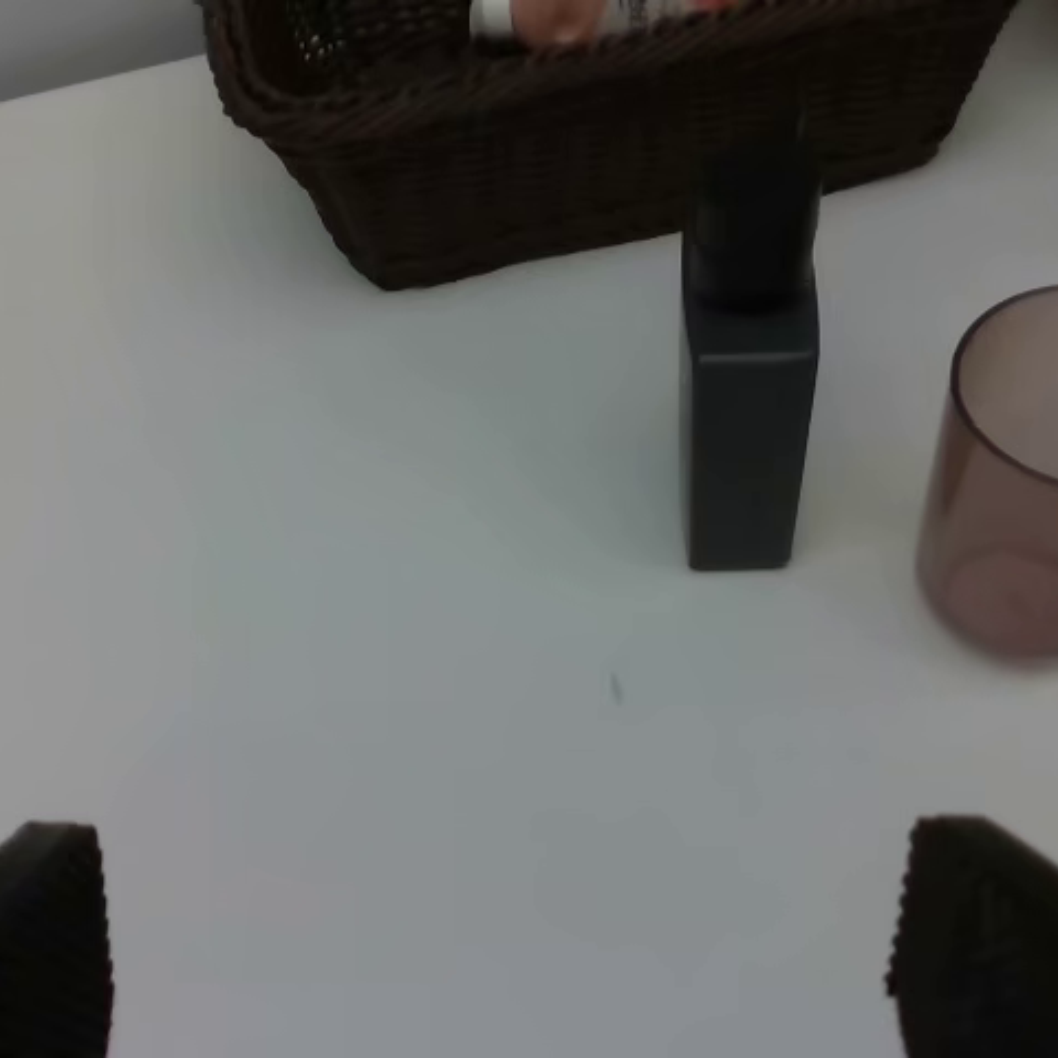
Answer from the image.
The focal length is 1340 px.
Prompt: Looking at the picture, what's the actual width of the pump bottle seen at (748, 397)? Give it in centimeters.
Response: 3.4 cm.

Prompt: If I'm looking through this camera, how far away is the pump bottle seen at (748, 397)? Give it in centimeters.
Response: 36.2 cm.

